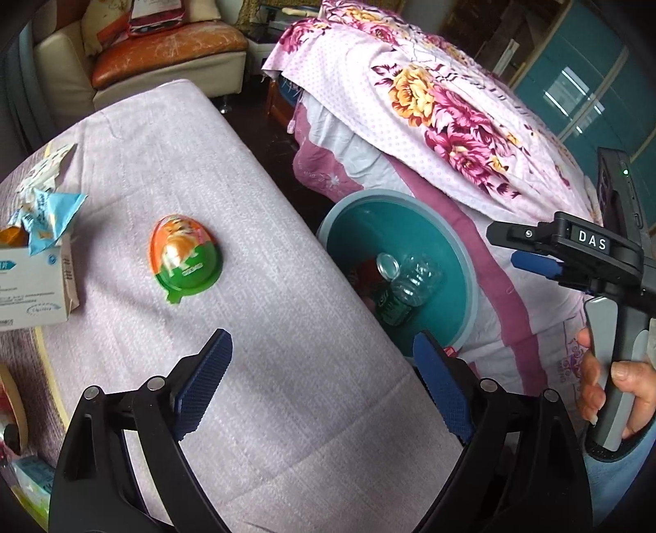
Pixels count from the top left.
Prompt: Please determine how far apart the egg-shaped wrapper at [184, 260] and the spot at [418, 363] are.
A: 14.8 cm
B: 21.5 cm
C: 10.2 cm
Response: A

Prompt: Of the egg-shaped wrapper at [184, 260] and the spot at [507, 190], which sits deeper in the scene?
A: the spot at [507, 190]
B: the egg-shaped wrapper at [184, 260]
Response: A

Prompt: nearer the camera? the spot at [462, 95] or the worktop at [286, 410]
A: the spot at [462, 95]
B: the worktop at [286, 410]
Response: B

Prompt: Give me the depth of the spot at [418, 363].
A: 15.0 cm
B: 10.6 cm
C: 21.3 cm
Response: B

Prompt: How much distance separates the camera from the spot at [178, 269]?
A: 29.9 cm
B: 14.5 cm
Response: B

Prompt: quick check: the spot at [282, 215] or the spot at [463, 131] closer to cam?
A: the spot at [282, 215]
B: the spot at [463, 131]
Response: A

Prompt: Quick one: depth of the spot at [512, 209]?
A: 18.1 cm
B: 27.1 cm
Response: B

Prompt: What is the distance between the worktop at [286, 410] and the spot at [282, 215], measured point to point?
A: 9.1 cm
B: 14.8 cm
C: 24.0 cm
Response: B

